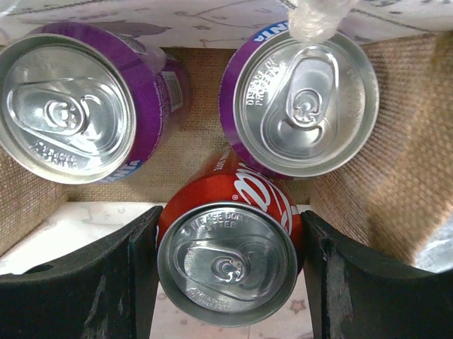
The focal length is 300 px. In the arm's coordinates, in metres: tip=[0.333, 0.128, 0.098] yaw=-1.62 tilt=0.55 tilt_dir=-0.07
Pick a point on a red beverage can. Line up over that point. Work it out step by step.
Red beverage can: pixel (230, 240)
Spot straight below the gripper: (240, 212)
Gap right in the picture ≈ -0.003 m
Gap up in the picture ≈ 0.005 m (measured in the arm's xy plane; from this camera angle, the point appears below the landing spot)
Picture right, in the arm's axes = (cos(yaw), sin(yaw)) = (cos(-1.62), sin(-1.62)) = (-0.049, -0.999)
Picture up, in the arm's axes = (-sin(yaw), cos(yaw)) = (0.999, -0.049)
Move = gap right × picture right + gap up × picture up = -0.003 × (-0.049, -0.999) + 0.005 × (0.999, -0.049) = (0.005, 0.003) m
New position = tip + move = (0.333, 0.128) + (0.005, 0.003) = (0.338, 0.131) m
Distance to move = √(0.005² + 0.003²) = 0.006 m
Lined up before moving (within 0.02 m)? 0.006 < 0.02, so yes
